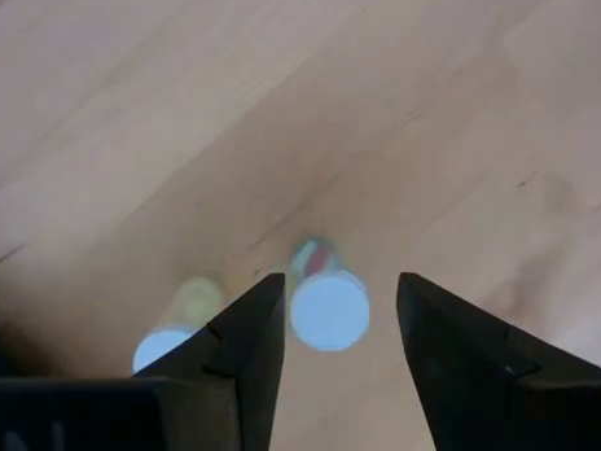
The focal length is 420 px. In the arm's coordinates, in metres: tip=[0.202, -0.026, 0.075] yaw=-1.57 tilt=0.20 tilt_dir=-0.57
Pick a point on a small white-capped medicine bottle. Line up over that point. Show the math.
Small white-capped medicine bottle: at (328, 310)
Where the gripper would land: (321, 263)
Error right in the image ≈ 0.001 m
Error up in the image ≈ -0.015 m
Image right, in the arm's axes = (cos(yaw), sin(yaw)) = (cos(-1.57), sin(-1.57)) = (0.001, -1.000)
Image up, in the arm's axes = (-sin(yaw), cos(yaw)) = (1.000, 0.001)
Move = error right × image right + error up × image up = 0.001 × (0.001, -1.000) + (-0.015) × (1.000, 0.001) = (-0.015, -0.001) m
Goal = tip + move = (0.202, -0.026) + (-0.015, -0.001) = (0.187, -0.027) m
Distance to move = √((-0.015)² + (-0.001)²) = 0.015 m
Lined up before the move (within 0.02 m)? 0.015 < 0.02, so yes
